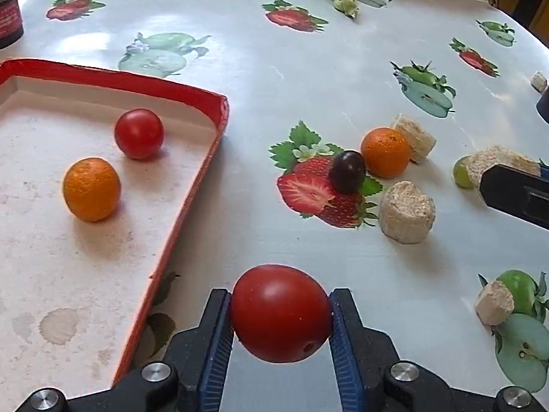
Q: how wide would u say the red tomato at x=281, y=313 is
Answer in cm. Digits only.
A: 3.0
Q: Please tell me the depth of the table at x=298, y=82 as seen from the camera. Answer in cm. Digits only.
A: 32.3
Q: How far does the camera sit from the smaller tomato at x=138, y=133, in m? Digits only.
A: 0.217
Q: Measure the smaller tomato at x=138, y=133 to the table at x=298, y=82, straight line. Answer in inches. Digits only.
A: 6.3
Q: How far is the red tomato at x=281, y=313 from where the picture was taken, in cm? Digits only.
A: 10.3
